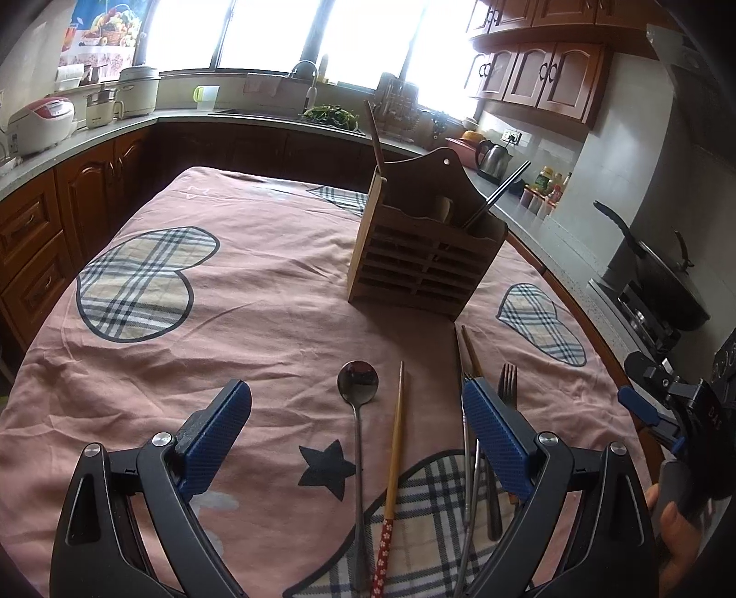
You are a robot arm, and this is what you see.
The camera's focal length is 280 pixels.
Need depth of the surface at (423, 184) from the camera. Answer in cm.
The camera is 28.7 cm from the surface at (423, 184).

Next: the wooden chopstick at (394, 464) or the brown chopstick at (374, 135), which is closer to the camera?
I'd say the wooden chopstick.

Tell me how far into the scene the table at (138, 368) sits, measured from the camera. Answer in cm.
Roughly 17.1 cm from the viewpoint.

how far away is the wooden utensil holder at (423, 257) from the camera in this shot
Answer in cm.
28.2 cm or so.

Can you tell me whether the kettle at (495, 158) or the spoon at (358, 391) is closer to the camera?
The spoon, I think.

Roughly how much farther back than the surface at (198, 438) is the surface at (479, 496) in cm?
Around 10.1 cm, I think.

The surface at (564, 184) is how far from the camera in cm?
That's 95.5 cm.

